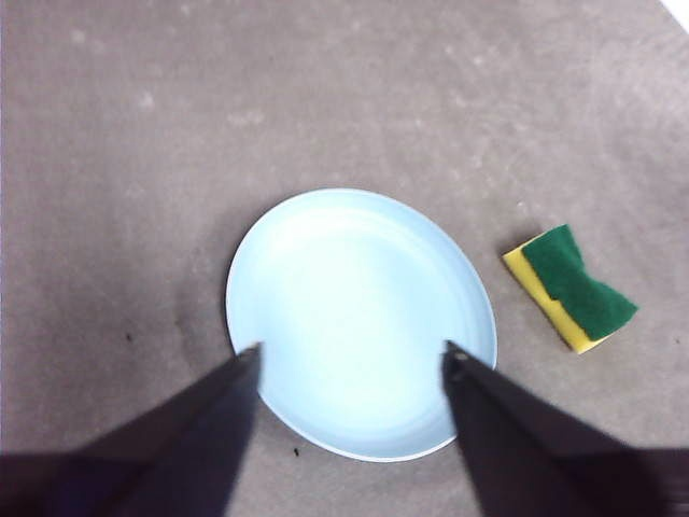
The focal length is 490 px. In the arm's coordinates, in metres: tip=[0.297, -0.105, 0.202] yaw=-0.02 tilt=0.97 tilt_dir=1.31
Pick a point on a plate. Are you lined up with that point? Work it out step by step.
Plate: pixel (361, 321)
Where the gripper would land if lowered vertically: (245, 476)
Error right in the image ≈ 0.071 m
Error up in the image ≈ 0.105 m
Image right, in the arm's axes = (cos(yaw), sin(yaw)) = (cos(-0.02), sin(-0.02)) = (1.000, -0.020)
Image up, in the arm's axes = (-sin(yaw), cos(yaw)) = (0.020, 1.000)
Move = error right × image right + error up × image up = 0.071 × (1.000, -0.020) + 0.105 × (0.020, 1.000) = (0.073, 0.104) m
Target = tip + move = (0.297, -0.105) + (0.073, 0.104) = (0.370, -0.001) m
Length of the move = √(0.073² + 0.104²) = 0.127 m
Lined up (within 0.02 m)? 0.127 ≥ 0.02, so no
